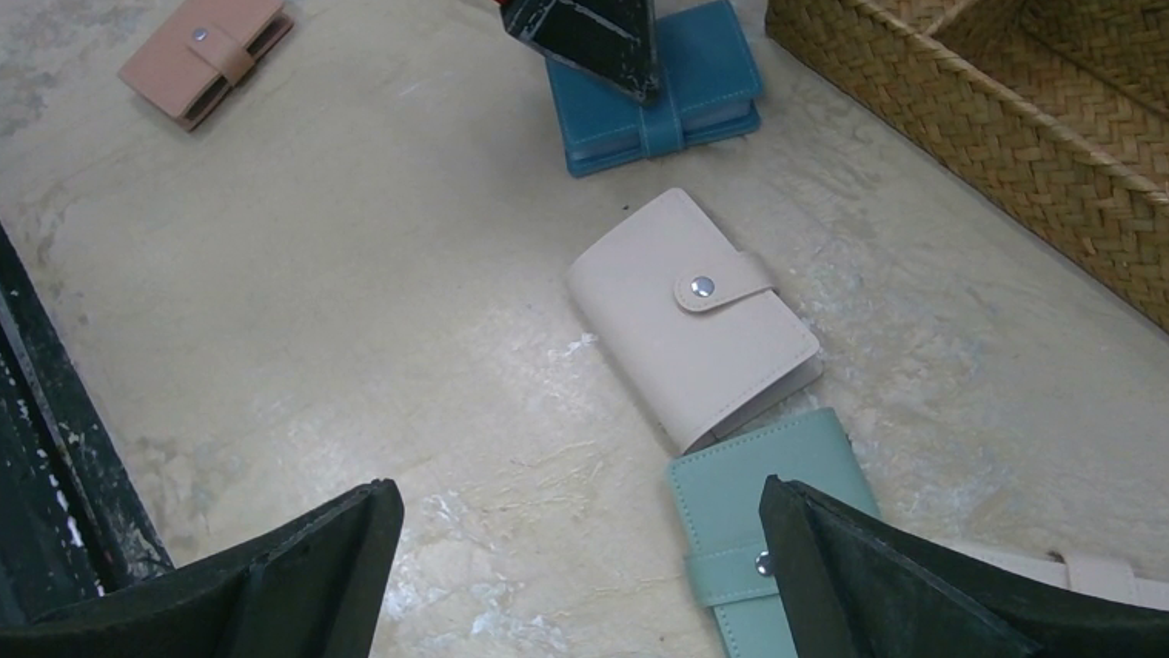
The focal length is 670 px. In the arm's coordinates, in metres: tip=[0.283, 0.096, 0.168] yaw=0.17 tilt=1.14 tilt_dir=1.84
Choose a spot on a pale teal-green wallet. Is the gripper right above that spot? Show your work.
Pale teal-green wallet: pixel (797, 449)
Going straight down, the gripper lands at: (658, 567)
Offset right in the picture: about 0.062 m
Offset up in the picture: about 0.044 m
Picture right, in the arm's axes = (cos(yaw), sin(yaw)) = (cos(0.17), sin(0.17)) = (0.986, 0.169)
Picture up, in the arm's axes = (-sin(yaw), cos(yaw)) = (-0.169, 0.986)
Move = offset right * picture right + offset up * picture up = 0.062 * (0.986, 0.169) + 0.044 * (-0.169, 0.986) = (0.054, 0.054) m
Goal = tip + move = (0.283, 0.096) + (0.054, 0.054) = (0.337, 0.150) m
Length of the move = sqrt(0.054^2 + 0.054^2) = 0.076 m
Lined up (within 0.02 m)? 0.076 >= 0.02, so no
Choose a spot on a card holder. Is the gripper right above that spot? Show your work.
Card holder: pixel (230, 23)
Going straight down, the gripper lands at: (658, 567)
Offset right in the picture: about -0.261 m
Offset up in the picture: about 0.342 m
Picture right, in the arm's axes = (cos(yaw), sin(yaw)) = (cos(0.17), sin(0.17)) = (0.986, 0.169)
Picture up, in the arm's axes = (-sin(yaw), cos(yaw)) = (-0.169, 0.986)
Move = offset right * picture right + offset up * picture up = -0.261 * (0.986, 0.169) + 0.342 * (-0.169, 0.986) = (-0.315, 0.293) m
Goal = tip + move = (0.283, 0.096) + (-0.315, 0.293) = (-0.032, 0.389) m
Length of the move = sqrt((-0.315)^2 + 0.293^2) = 0.430 m
Lined up (within 0.02 m)? 0.430 >= 0.02, so no
